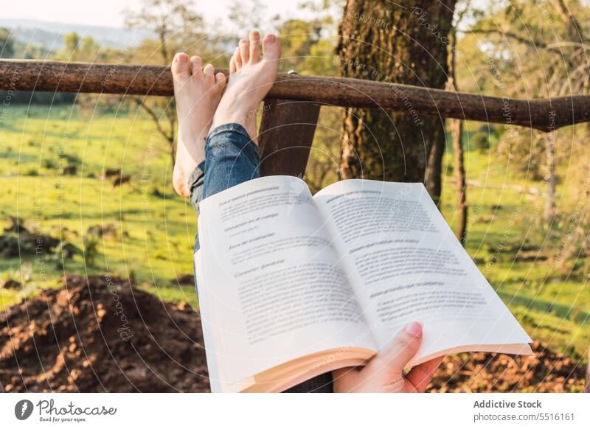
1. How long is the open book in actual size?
26.0 centimetres
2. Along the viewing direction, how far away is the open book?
81.2 centimetres
